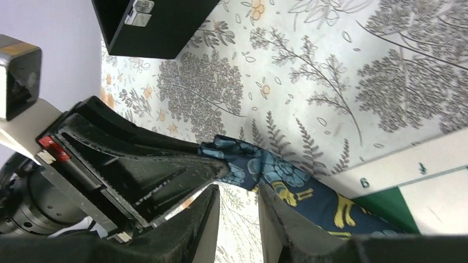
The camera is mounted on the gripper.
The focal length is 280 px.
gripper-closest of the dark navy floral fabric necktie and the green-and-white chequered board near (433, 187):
the dark navy floral fabric necktie
